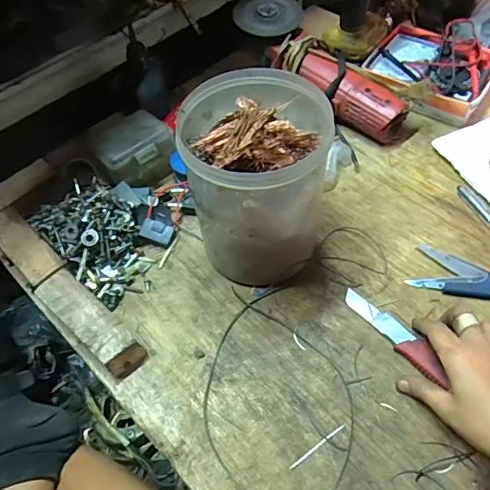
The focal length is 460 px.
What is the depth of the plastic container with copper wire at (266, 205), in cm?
46.8
